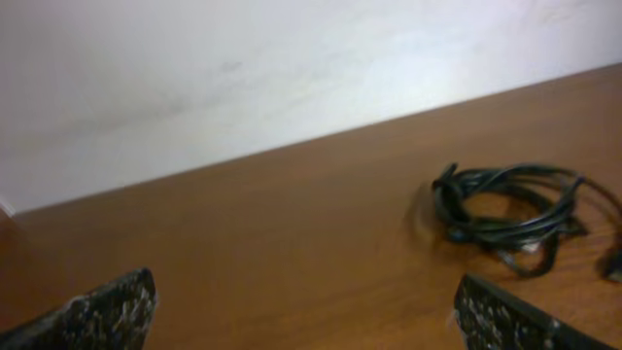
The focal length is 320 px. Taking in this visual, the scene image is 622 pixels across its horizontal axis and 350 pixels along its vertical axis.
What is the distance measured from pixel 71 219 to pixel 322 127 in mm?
490

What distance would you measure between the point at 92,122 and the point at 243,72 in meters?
0.291

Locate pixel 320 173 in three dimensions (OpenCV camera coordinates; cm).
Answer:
(1.3, -0.4, 51.1)

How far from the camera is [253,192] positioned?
502 mm

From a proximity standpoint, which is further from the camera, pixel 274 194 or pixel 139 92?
pixel 139 92

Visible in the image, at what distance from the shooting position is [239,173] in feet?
1.887

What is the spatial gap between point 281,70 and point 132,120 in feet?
0.949

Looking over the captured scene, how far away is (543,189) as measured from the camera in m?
0.365

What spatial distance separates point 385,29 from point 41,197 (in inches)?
29.26

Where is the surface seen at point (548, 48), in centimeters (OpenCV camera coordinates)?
(46.0, -24.8, 60.7)

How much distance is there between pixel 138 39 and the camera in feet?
1.697

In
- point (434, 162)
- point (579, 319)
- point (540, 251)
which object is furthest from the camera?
point (434, 162)

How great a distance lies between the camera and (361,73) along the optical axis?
1.931 ft

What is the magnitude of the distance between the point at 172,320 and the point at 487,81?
66.9 cm

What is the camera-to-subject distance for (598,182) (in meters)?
0.355

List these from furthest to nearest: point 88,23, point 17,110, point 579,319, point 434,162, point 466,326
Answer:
point 17,110, point 88,23, point 434,162, point 579,319, point 466,326

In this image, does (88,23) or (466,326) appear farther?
(88,23)

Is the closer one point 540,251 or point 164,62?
point 540,251

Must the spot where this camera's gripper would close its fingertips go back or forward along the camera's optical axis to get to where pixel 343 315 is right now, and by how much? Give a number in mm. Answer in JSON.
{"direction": "forward", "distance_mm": 185}

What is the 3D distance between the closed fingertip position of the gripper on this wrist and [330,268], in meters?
0.245

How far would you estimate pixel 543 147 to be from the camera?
43.8cm

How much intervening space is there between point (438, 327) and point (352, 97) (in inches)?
17.66

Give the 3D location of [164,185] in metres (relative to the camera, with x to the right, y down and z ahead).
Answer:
(-0.280, 0.018, 0.599)

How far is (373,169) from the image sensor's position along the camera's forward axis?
0.485 metres

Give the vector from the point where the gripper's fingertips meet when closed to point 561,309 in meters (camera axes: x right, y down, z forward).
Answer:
(0.195, 0.070, 0.147)

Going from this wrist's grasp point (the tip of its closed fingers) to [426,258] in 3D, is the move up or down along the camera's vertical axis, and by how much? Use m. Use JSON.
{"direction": "down", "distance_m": 0.049}

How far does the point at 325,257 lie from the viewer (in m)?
0.347
